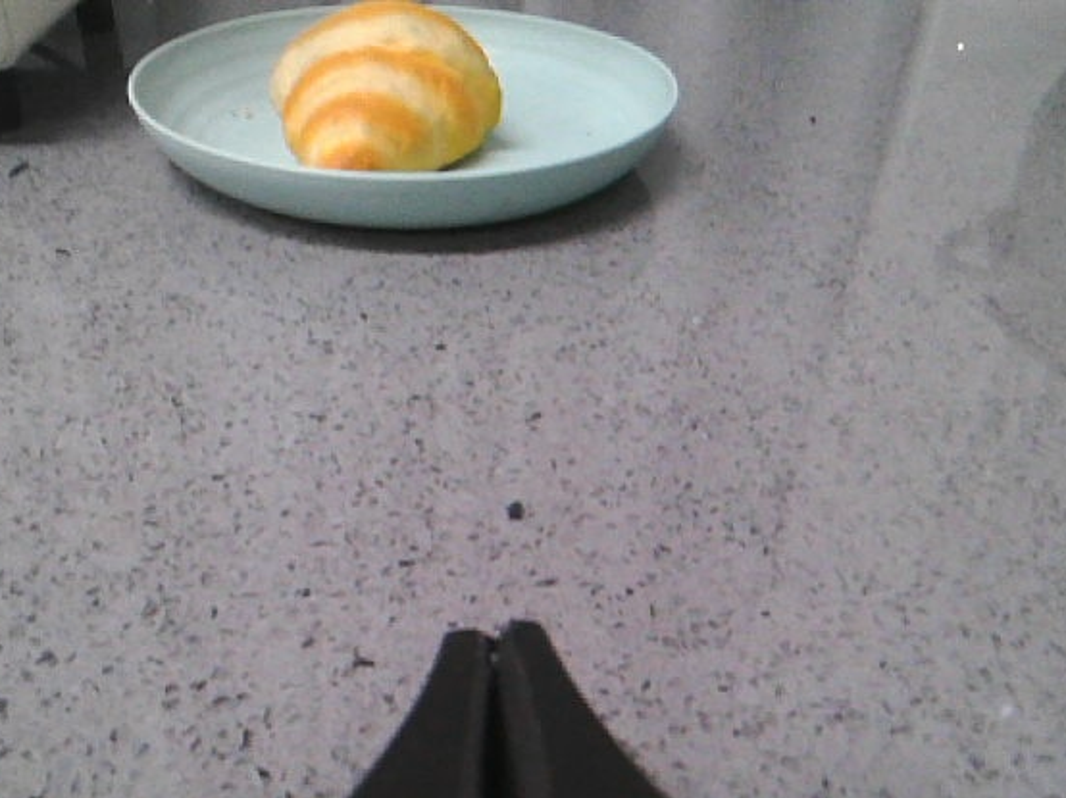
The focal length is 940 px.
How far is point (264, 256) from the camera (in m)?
0.293
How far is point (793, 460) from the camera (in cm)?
21.6
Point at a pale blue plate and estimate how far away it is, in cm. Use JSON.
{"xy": [591, 99], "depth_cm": 39.4}
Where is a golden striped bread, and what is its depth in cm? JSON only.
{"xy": [385, 85], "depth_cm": 31.4}
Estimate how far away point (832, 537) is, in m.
0.196
